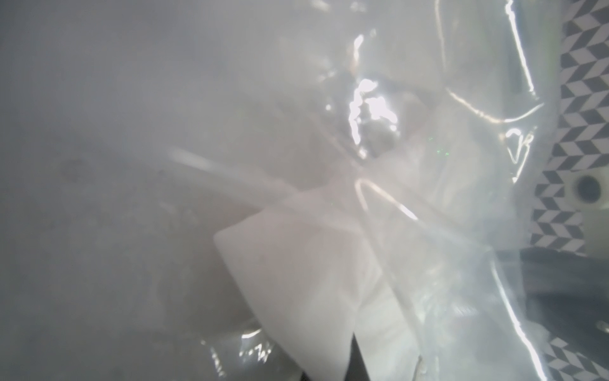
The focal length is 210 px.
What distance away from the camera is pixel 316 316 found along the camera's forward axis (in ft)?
0.270

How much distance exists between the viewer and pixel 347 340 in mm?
75

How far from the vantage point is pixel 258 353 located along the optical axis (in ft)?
0.266
